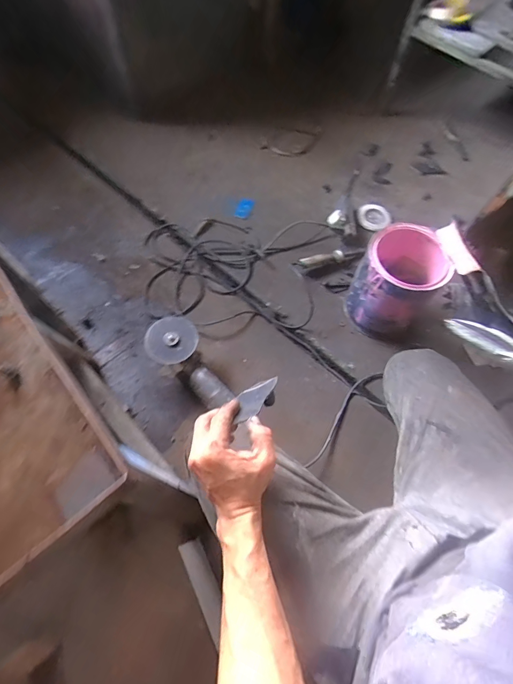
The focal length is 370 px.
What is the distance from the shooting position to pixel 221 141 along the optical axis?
106.3 cm

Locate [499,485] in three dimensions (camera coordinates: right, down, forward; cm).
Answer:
(30.9, 18.3, 46.9)

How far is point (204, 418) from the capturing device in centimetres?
42.2

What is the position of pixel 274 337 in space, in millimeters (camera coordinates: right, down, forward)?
(41, -10, 848)

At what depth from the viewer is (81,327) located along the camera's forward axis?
2.767ft

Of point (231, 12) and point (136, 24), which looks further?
point (231, 12)

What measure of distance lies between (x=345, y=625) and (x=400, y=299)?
0.54 meters

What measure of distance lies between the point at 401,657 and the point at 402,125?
1.26 metres

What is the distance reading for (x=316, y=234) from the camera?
919 mm

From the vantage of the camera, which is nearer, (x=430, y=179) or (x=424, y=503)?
(x=424, y=503)

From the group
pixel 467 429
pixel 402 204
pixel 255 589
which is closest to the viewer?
pixel 255 589

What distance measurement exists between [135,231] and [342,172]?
1.932 ft

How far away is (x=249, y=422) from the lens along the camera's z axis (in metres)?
0.41

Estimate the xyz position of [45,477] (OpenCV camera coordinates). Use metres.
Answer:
(-0.201, 0.129, 0.351)

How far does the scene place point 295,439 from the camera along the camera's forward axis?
2.452 feet

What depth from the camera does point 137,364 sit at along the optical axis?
0.81m

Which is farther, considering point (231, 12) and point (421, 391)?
point (231, 12)

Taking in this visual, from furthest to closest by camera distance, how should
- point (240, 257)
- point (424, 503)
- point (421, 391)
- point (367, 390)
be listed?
1. point (240, 257)
2. point (367, 390)
3. point (421, 391)
4. point (424, 503)

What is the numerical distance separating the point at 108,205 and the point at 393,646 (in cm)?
106.6

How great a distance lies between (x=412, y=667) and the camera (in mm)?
198

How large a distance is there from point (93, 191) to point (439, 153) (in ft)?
3.25

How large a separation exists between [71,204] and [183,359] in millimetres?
608

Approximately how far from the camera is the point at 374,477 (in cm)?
70.2
